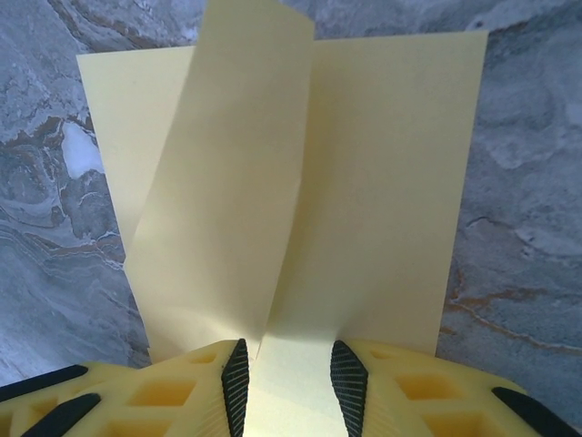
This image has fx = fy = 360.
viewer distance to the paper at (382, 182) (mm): 71
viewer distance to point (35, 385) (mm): 114
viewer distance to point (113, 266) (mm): 124
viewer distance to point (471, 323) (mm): 73
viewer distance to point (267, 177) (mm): 80
